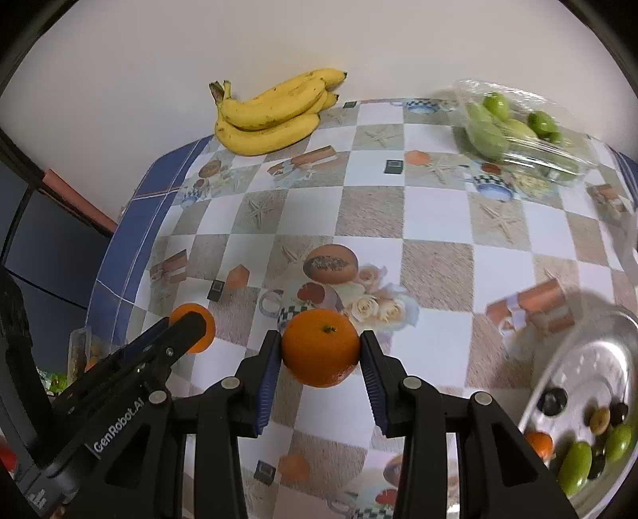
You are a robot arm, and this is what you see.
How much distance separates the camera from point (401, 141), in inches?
10.2 in.
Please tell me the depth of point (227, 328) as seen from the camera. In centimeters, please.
24.2 cm.
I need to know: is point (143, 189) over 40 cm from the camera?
Yes.
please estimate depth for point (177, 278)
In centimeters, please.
29.5 cm.
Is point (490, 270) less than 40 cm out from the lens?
Yes.
